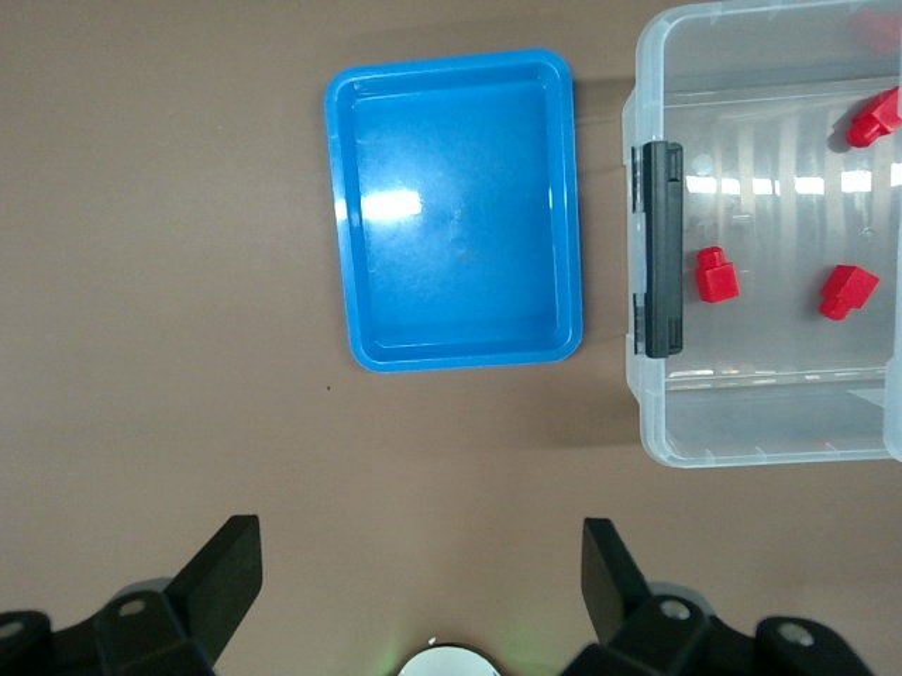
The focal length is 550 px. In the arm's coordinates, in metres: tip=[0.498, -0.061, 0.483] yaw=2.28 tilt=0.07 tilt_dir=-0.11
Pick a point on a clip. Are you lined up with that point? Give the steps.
Clip: at (658, 247)
Spot straight below the gripper: (468, 340)
Offset right in the image ~ 0.164 m
Offset up in the image ~ 0.099 m
Image right, in the arm's axes = (cos(yaw), sin(yaw)) = (cos(2.28), sin(2.28)) = (-0.651, 0.759)
Image up, in the arm's axes = (-sin(yaw), cos(yaw)) = (-0.759, -0.651)
Move = offset right * image right + offset up * image up = 0.164 * (-0.651, 0.759) + 0.099 * (-0.759, -0.651) = (-0.182, 0.060) m
Goal = tip + move = (0.498, -0.061) + (-0.182, 0.060) = (0.316, -0.001) m
Distance to move = sqrt((-0.182)**2 + 0.060**2) = 0.192 m
Lined up (within 0.02 m)? 0.192 >= 0.02, so no
